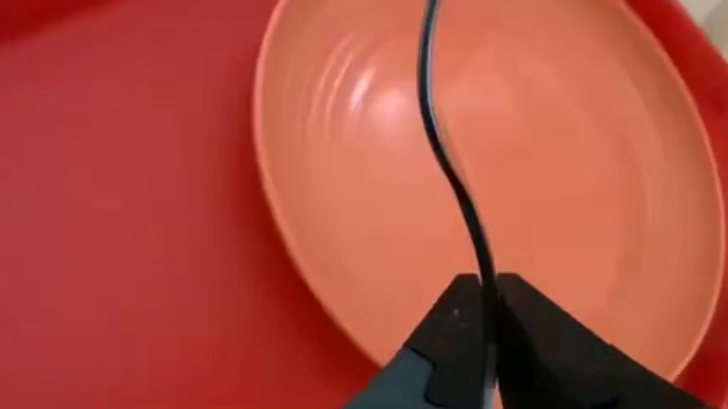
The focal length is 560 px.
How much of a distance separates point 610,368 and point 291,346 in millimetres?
182

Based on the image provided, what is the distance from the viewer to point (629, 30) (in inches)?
12.87

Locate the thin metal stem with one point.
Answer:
[475,229]

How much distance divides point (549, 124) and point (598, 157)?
0.036m

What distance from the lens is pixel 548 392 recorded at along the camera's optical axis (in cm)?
6.2

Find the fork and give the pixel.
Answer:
(425, 73)

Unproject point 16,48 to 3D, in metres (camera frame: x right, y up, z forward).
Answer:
(-0.131, 0.059, 0.227)

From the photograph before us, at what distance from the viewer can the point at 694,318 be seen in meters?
0.265

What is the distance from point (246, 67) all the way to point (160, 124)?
0.046 metres

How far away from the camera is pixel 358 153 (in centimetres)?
26.4

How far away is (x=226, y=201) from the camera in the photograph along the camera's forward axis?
239 mm

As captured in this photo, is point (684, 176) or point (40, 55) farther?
point (684, 176)

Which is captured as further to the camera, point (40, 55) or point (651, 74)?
point (651, 74)

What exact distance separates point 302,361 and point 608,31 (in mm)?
263

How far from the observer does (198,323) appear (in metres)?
0.223

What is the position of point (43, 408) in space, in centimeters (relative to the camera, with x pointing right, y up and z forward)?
(-10.7, -6.9, 19.9)

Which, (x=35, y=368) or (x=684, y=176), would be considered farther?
(x=684, y=176)

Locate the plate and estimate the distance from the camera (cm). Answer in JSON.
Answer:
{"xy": [561, 136], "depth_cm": 30.6}

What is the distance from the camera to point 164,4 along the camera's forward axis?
25.3 cm

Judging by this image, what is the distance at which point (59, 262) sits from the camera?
21.3 centimetres
